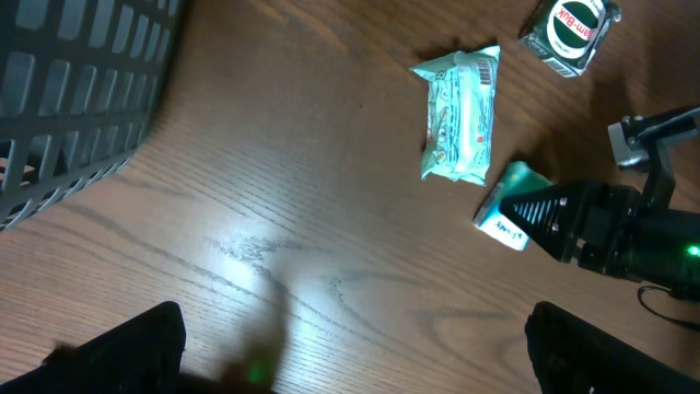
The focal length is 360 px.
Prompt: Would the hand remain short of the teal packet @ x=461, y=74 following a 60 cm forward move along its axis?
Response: No

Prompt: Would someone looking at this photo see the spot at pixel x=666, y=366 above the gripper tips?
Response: No

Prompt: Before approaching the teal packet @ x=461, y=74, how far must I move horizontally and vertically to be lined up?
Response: Right 9.1 cm, up 3.4 cm

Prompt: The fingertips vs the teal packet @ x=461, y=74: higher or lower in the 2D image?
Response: Lower

